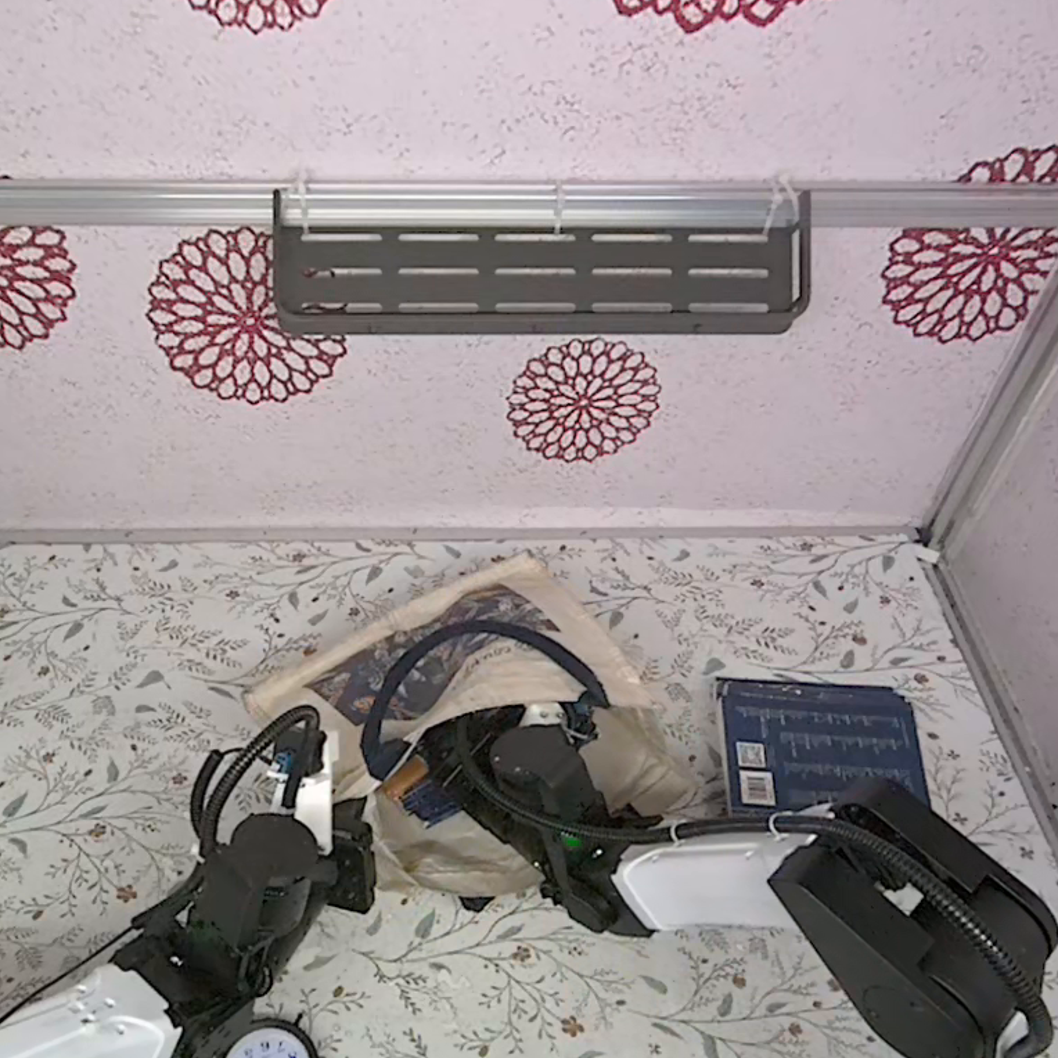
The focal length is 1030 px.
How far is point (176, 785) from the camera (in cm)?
102.1
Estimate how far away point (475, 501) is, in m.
1.26
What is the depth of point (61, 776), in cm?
102.9
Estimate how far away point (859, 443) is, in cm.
118.5
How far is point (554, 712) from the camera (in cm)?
87.2
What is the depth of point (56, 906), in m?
0.94
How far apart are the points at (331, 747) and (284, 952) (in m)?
0.15
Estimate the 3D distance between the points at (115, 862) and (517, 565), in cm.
49.0
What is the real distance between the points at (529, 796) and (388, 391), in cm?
55.4
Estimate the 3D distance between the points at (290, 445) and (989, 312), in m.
0.75
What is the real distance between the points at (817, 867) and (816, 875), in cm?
0.7
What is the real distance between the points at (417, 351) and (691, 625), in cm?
42.8
